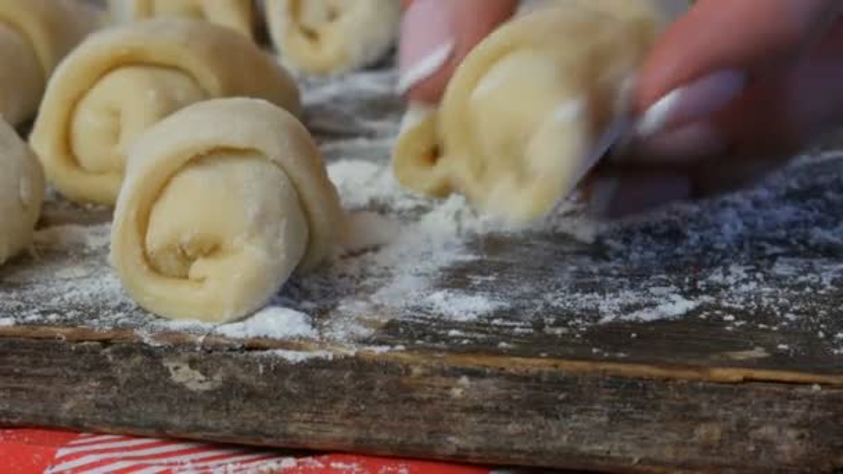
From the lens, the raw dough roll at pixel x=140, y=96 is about 282 millimeters away.
